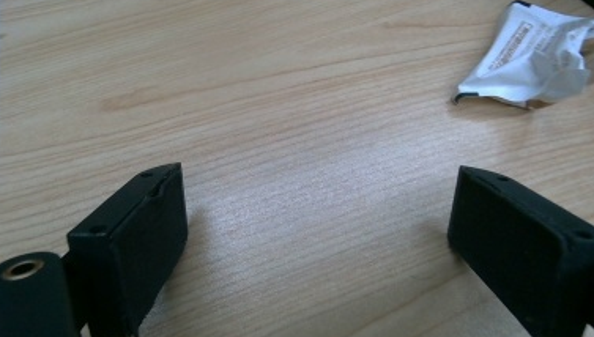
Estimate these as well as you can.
pixel (421,71) camera depth ... 13.4cm
closest between pixel (421,60) and pixel (563,196) ... pixel (563,196)
camera-to-pixel (13,232) distance ... 9.7cm
